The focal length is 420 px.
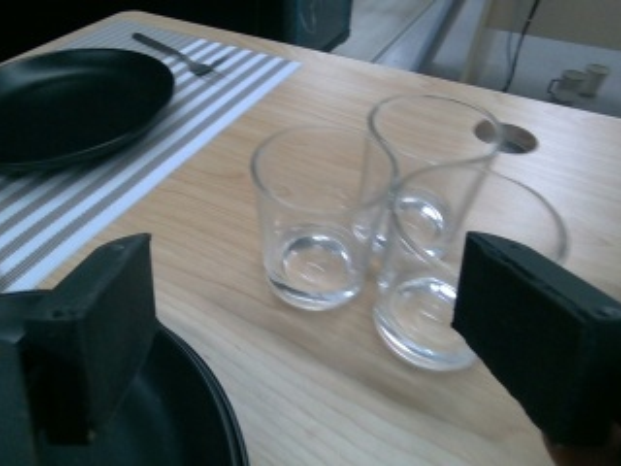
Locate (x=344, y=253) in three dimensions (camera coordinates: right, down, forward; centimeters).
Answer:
(1.6, 1.0, 21.3)

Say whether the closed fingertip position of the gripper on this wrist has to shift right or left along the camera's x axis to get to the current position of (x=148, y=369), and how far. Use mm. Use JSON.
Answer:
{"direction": "left", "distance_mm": 75}

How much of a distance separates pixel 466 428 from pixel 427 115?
0.177 meters

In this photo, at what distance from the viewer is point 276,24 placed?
4.758 ft

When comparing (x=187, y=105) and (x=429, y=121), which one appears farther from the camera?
(x=187, y=105)

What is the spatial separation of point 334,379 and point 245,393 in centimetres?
4.7

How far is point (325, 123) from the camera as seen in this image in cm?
39.7

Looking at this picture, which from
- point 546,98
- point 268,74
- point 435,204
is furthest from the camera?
point 546,98

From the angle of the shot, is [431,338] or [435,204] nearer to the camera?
[431,338]

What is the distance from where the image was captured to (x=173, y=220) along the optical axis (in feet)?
0.981

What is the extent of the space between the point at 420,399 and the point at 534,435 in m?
0.053

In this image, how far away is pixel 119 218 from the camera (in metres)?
0.297

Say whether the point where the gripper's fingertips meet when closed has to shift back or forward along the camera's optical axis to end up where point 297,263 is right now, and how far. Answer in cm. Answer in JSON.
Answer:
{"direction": "forward", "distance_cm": 10.7}

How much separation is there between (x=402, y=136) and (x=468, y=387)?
0.149 meters

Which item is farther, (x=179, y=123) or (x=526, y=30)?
(x=526, y=30)

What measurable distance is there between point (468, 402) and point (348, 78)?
0.351m

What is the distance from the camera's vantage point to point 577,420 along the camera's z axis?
0.074 meters

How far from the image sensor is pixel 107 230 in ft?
0.947

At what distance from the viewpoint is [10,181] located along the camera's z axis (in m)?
0.320

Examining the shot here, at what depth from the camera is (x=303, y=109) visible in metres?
0.413

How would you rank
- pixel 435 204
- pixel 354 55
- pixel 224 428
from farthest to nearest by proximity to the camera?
pixel 354 55 > pixel 435 204 > pixel 224 428

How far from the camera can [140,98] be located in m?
0.399

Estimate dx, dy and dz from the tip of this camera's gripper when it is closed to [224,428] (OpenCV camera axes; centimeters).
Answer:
(-3.3, 7.2, 5.4)

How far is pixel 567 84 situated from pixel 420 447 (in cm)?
199.6

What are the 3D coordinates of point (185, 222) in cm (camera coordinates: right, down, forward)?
(-9.1, -0.8, 29.9)

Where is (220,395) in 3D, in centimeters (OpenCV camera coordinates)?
(-3.9, 6.9, 17.7)

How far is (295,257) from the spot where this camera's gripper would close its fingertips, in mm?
104
